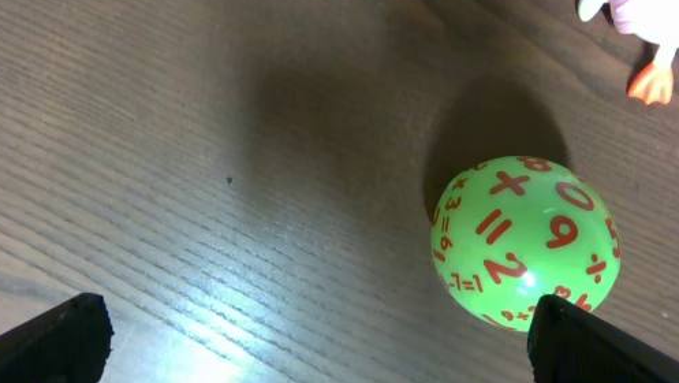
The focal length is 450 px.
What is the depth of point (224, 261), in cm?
20.6
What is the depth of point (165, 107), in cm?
20.6
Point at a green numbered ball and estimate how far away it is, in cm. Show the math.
Location: (525, 245)
Edges: (436, 267), (610, 213)
Apparent span = √((610 − 436)² + (267 − 213)²) = 182 px
Physical span ≈ 6.2 cm
Distance = focal length × physical span / apparent span = 450 × 6.2 / 182 = 15.3 cm
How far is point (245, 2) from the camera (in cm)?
20.7
